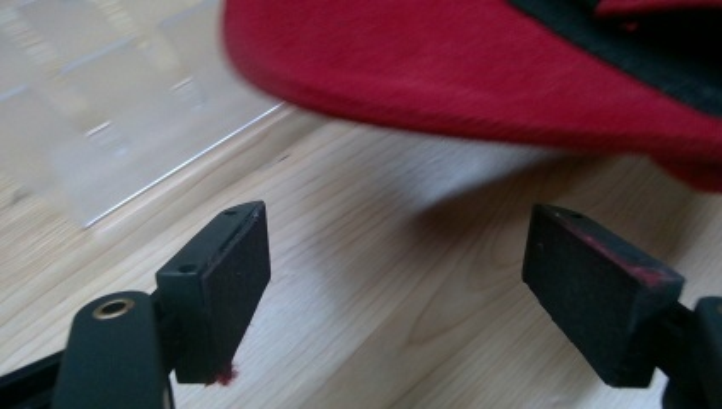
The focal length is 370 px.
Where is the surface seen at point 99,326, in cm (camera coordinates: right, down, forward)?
(-4.1, 1.9, 5.8)

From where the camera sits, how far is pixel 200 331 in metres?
0.069

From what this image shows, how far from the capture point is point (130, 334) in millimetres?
56

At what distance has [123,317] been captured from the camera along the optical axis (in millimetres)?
60

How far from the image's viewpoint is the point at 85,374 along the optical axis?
1.95 inches

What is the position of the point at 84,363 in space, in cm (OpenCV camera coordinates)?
(-3.9, 2.2, 5.1)

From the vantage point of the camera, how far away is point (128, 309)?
0.063 metres

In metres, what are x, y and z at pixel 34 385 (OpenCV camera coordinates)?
(-0.050, 0.028, 0.056)

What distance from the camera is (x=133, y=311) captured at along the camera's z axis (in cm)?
6.2

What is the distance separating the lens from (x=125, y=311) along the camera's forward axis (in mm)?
62

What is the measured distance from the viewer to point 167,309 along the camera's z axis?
67mm

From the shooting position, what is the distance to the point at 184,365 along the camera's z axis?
0.070m
